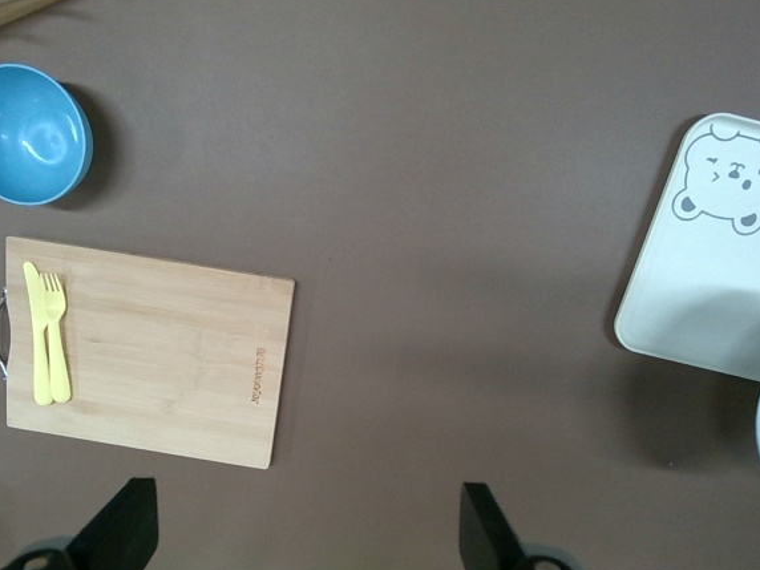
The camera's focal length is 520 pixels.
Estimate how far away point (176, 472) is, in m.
0.652
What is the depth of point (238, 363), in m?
0.606
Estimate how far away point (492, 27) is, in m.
0.528
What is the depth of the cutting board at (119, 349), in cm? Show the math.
Physical span: about 32.4 cm
Edges: (11, 332), (280, 375)
Span in pixels = sqrt((280 - 11)^2 + (375 - 332)^2) = 272 px
Depth = focal length * physical span / span in pixels = 520 * 32.4 / 272 = 61.9 cm
